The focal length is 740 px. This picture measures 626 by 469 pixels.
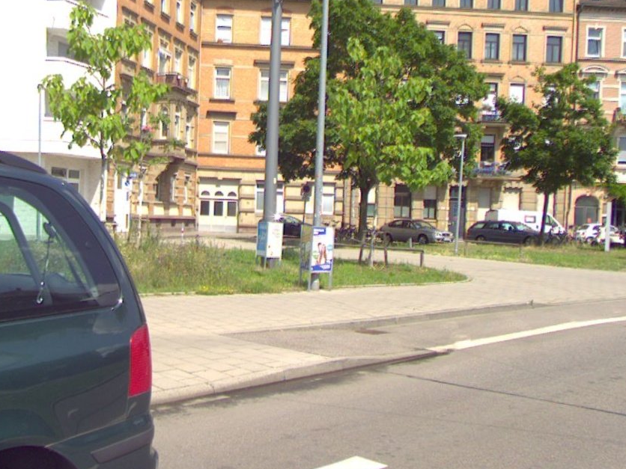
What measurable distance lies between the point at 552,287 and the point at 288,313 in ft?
32.9

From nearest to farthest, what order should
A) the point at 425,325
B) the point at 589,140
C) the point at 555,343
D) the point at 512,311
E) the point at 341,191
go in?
the point at 555,343 < the point at 425,325 < the point at 512,311 < the point at 589,140 < the point at 341,191

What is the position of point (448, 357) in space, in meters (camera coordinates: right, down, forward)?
(1.52, 1.40, 9.32)

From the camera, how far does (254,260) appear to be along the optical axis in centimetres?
2085

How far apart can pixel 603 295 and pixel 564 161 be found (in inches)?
842

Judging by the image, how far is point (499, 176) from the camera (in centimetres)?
5573

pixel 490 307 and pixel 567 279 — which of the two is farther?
pixel 567 279

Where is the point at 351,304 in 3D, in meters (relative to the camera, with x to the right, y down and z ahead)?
(0.61, 1.17, 13.26)

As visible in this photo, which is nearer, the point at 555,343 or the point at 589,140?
the point at 555,343

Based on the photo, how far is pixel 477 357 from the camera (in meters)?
9.54

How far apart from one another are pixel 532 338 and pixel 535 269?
555 inches

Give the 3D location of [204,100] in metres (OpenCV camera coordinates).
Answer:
(-7.42, -8.79, 50.17)

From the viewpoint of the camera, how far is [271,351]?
27.4 feet

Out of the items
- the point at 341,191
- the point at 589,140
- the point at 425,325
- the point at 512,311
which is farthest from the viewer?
the point at 341,191

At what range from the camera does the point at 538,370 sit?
8.81 metres

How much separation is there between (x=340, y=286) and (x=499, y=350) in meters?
6.07

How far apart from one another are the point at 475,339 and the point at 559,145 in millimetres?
28723

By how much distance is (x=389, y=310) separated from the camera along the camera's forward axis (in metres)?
13.0

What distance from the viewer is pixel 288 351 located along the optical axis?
27.7ft

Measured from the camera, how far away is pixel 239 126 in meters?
50.9

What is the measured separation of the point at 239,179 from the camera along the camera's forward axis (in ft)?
168

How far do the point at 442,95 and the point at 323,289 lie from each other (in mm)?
20624

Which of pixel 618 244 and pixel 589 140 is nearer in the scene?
pixel 589 140
